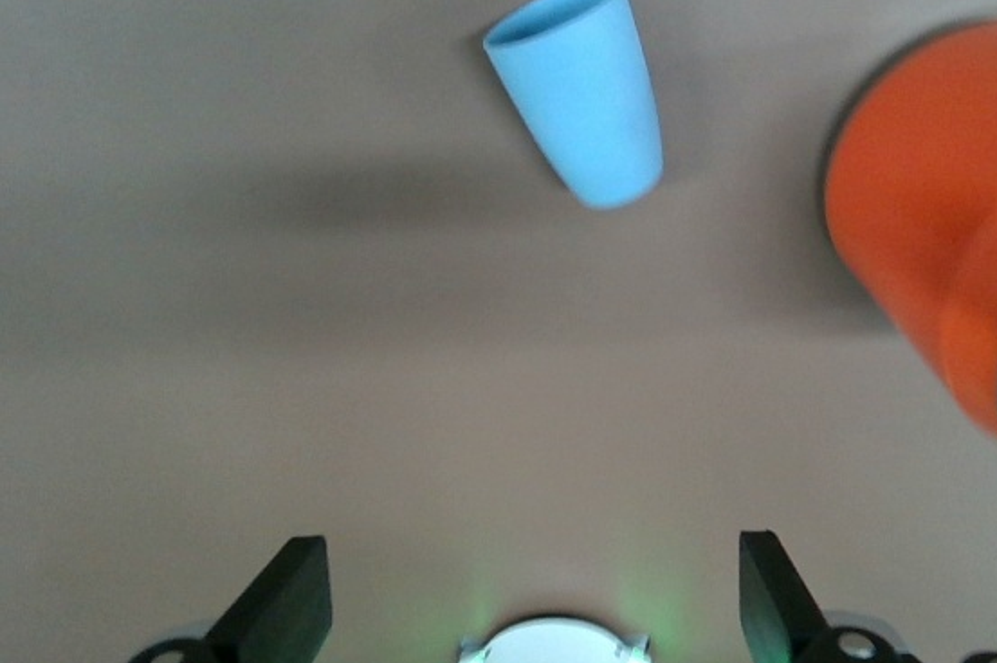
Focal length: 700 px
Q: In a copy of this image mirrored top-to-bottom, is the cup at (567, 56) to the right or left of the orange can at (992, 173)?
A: Left.
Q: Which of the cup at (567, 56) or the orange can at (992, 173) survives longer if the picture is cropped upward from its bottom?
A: The cup.
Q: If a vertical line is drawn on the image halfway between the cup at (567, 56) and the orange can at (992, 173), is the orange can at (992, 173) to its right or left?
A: Right.
